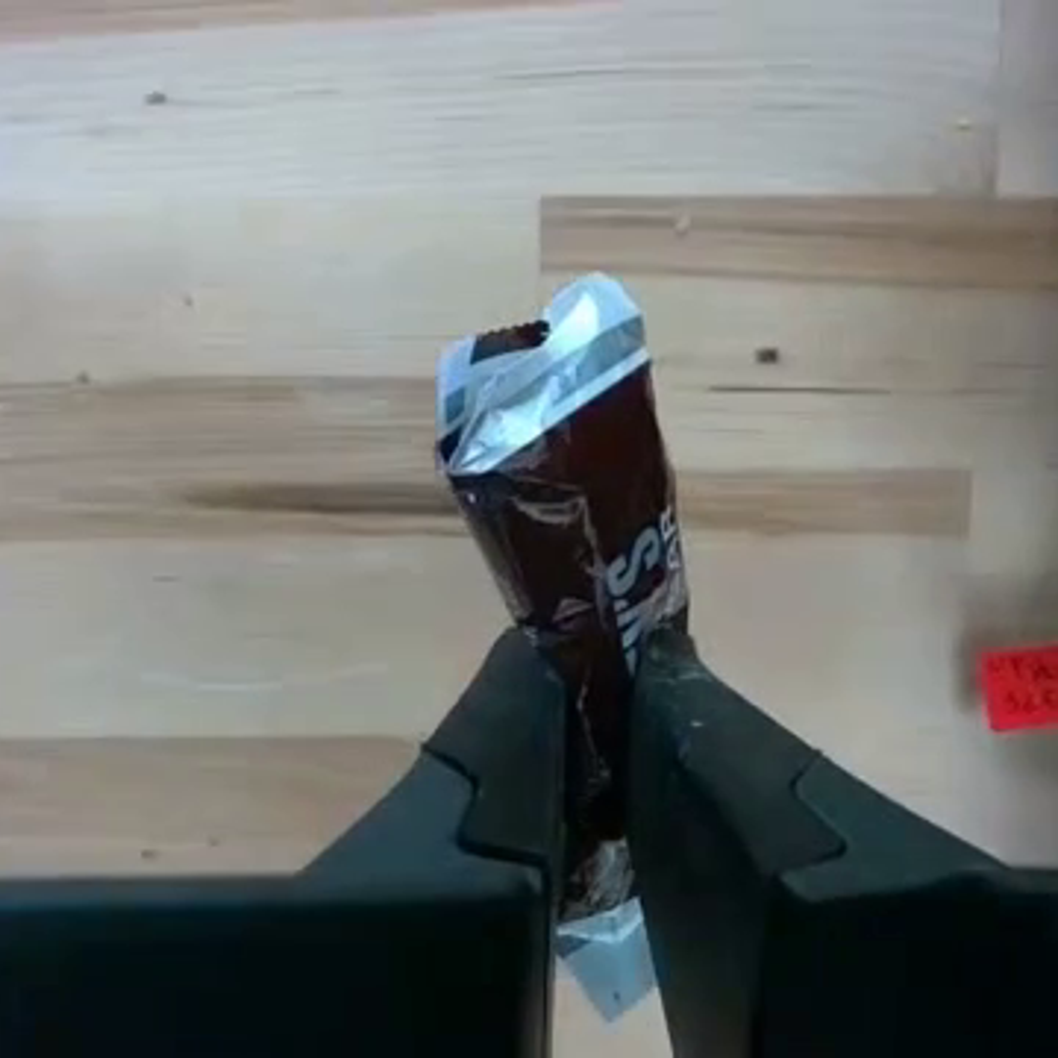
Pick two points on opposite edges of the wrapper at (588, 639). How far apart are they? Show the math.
Real size: about 5.1 cm
Edge pixels: (528, 323), (624, 825)
Size in the image = sqrt((624 - 528)^2 + (825 - 323)^2) = 511 px
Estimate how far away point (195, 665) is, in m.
0.16
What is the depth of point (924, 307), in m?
0.15
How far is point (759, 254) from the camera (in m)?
0.15
